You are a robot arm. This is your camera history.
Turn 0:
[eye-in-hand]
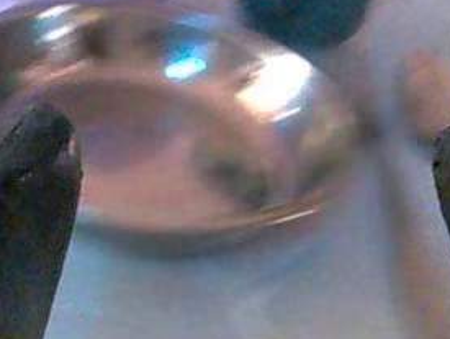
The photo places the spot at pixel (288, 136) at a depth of 25.3 centimeters.
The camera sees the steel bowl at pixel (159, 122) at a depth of 24.8 centimeters.
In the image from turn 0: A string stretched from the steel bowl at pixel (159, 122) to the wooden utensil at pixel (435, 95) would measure 14.6 centimeters.
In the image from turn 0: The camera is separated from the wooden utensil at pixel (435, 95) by 32.0 centimeters.
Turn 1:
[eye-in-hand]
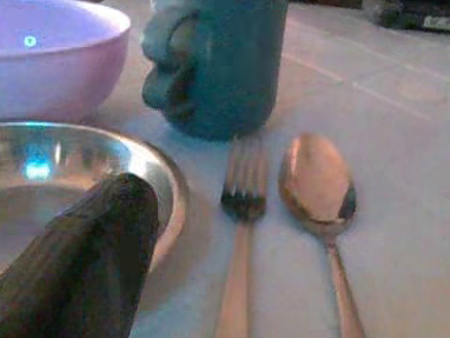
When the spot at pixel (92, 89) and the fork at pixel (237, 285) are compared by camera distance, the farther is the spot at pixel (92, 89).
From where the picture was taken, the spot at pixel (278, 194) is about 24.1 centimeters away.
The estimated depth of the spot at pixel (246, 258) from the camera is 20.0 centimeters.
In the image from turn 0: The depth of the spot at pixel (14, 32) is 23.4 centimeters.
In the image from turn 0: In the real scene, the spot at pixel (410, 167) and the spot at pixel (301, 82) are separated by 5.4 centimeters, point to point.
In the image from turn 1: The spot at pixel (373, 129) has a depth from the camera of 32.6 centimeters.
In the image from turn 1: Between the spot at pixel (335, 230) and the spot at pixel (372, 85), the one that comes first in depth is the spot at pixel (335, 230).
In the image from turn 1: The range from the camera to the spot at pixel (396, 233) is 22.5 centimeters.
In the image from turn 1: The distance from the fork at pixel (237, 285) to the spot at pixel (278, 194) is 7.0 centimeters.
